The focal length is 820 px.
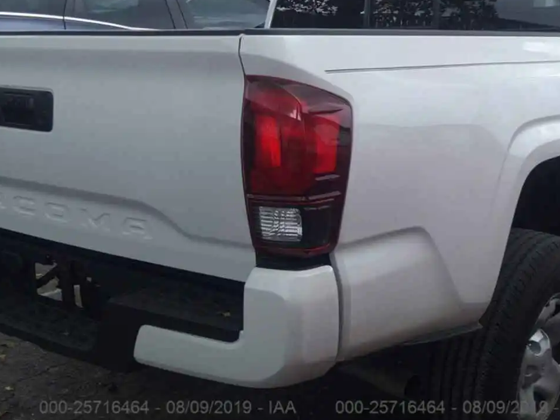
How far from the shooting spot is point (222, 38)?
1.93 m

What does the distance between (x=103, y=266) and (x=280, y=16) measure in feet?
7.15

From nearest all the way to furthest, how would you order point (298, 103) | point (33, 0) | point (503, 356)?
point (298, 103), point (503, 356), point (33, 0)

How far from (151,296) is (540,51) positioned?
1460 millimetres

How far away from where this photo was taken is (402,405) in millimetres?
3050

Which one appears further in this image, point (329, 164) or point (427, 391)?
point (427, 391)

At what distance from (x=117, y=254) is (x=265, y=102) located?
73 cm

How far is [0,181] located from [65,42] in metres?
0.58

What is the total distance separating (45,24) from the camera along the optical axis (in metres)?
5.15

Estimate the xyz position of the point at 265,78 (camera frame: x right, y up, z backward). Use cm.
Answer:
(-3, 30, -188)

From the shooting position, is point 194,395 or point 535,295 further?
point 194,395

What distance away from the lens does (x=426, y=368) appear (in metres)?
2.46

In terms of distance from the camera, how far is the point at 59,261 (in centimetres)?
250

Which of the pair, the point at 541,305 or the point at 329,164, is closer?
the point at 329,164

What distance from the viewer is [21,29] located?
5.00 m

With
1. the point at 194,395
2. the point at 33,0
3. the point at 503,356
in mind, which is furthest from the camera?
the point at 33,0

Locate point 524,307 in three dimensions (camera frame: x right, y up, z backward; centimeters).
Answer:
(74, -29, -243)

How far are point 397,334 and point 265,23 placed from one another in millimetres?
2858

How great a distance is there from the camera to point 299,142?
186 centimetres

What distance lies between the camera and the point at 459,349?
240cm

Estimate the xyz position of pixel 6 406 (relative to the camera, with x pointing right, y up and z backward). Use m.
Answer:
(-1.08, -0.78, -3.32)

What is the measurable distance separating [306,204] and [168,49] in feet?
1.75

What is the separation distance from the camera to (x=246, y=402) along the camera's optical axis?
328 centimetres
